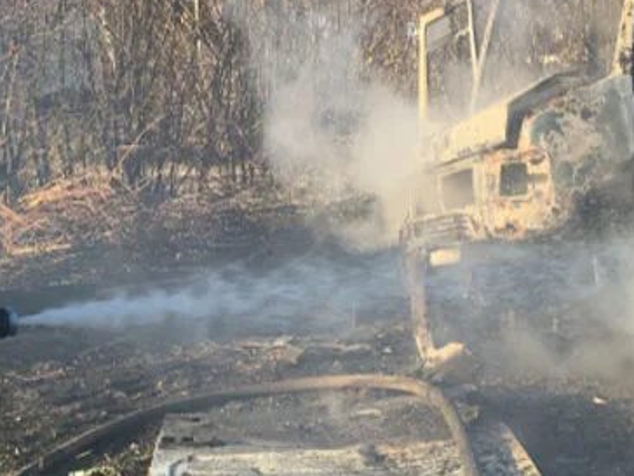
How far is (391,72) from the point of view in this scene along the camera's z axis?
44.8ft

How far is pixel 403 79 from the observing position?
13.6 metres

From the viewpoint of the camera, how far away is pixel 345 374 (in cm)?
613

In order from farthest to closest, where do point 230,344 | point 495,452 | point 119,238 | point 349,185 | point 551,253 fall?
point 349,185, point 119,238, point 230,344, point 551,253, point 495,452

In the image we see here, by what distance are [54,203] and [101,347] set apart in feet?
11.3

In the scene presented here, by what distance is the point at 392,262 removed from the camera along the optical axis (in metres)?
9.92

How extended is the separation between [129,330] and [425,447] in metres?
3.54

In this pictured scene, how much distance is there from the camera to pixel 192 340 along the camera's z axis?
746 cm

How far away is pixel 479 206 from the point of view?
5.60 metres

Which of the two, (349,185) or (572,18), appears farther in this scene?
(349,185)

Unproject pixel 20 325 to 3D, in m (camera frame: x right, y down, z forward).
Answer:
(-0.95, 0.28, 3.42)

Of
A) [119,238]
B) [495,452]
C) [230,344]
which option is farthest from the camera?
[119,238]

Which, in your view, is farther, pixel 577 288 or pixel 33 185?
pixel 33 185

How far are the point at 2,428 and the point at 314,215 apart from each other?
6522mm

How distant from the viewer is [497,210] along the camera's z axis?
17.7 feet

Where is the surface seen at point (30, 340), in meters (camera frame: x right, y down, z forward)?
(-2.02, 0.72, 7.48)

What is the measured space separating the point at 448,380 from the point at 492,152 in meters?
1.32

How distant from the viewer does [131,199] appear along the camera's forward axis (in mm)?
11126

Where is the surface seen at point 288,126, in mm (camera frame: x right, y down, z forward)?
(-355, -1376, 13091)

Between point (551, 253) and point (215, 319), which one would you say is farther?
point (215, 319)

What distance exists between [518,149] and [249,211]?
22.2 feet

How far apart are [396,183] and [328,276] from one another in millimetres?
1879

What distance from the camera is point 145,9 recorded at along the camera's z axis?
39.3ft
